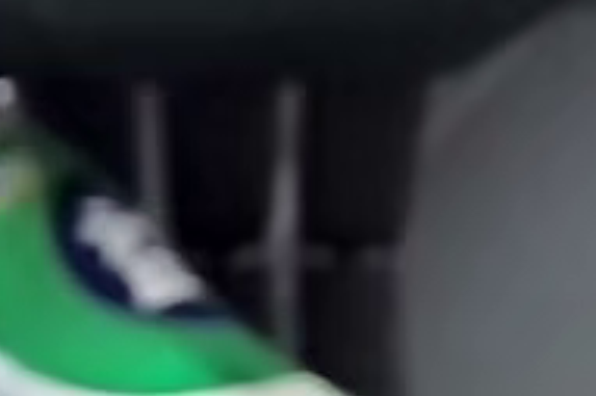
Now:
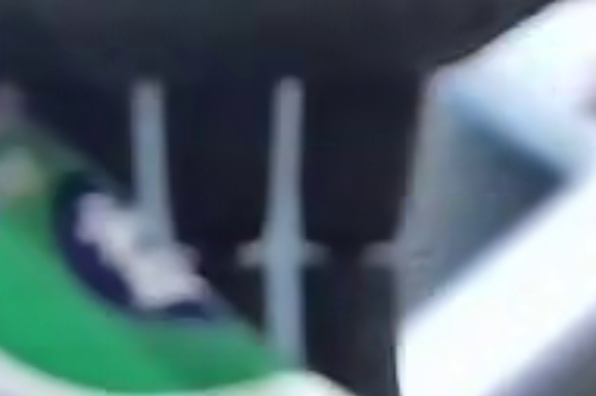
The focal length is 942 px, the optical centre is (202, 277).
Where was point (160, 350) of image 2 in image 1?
moved
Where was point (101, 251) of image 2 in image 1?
moved
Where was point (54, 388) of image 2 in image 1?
moved
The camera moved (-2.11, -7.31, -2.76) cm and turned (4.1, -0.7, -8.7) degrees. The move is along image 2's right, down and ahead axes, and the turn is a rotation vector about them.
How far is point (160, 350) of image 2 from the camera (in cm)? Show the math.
Same point in image 1: it moved, so can't triangulate
Estimated depth ≈ 8.7 cm
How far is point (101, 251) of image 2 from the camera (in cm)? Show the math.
Same point in image 1: it moved, so can't triangulate
Estimated depth ≈ 9.3 cm
